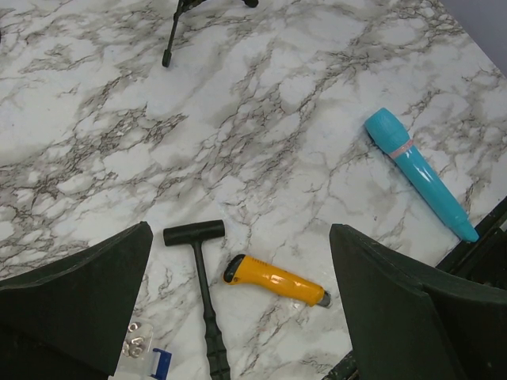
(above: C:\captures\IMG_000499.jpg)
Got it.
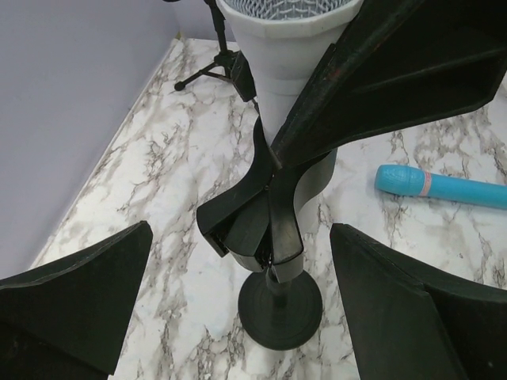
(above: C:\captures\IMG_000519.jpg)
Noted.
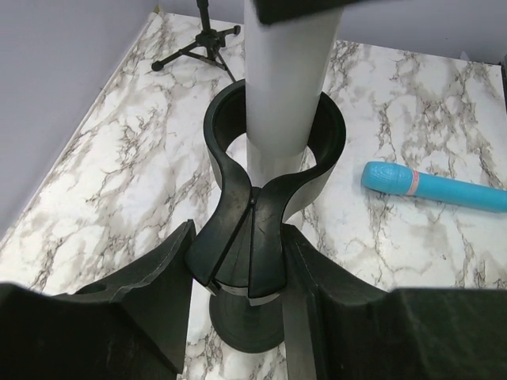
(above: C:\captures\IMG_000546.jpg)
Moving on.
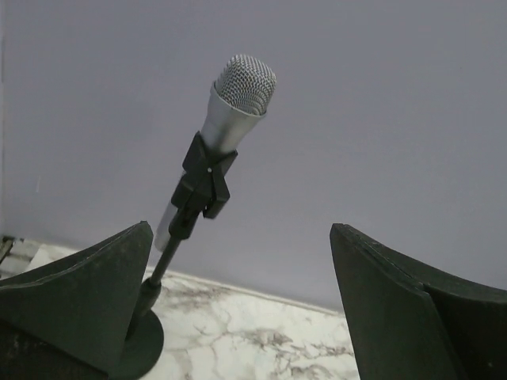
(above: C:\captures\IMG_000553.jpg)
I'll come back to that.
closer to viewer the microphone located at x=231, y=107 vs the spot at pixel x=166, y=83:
microphone located at x=231, y=107
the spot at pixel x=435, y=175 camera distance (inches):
17.3
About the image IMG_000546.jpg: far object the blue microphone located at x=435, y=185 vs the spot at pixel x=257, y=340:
blue microphone located at x=435, y=185
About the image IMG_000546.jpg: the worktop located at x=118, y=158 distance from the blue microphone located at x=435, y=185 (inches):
18.9
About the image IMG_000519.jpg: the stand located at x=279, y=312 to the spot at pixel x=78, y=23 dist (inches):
20.7
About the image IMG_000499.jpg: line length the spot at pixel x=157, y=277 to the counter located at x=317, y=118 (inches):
12.4
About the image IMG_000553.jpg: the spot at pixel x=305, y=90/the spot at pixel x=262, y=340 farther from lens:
spot at pixel x=262, y=340
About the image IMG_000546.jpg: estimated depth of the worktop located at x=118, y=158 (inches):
19.6
